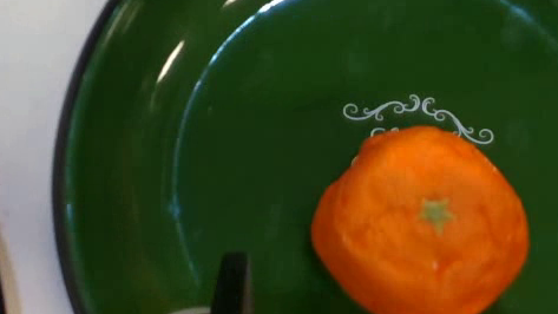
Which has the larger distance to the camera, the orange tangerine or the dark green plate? the dark green plate
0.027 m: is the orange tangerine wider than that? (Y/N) Y
